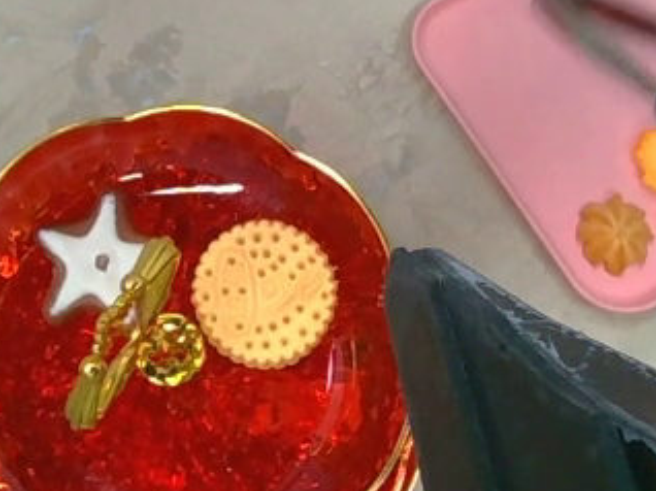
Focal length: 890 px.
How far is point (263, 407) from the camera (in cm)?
28.8
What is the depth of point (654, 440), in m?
0.071
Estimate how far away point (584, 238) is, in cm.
51.4
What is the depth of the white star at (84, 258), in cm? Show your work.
Physical span ≈ 2.7 cm
Edge pixels: (70, 233), (109, 302)
Apparent span = √((109 - 70)² + (302 - 233)²) = 79 px
Distance from the camera = focal length × physical span / apparent span = 890 × 2.7 / 79 = 30.4 cm
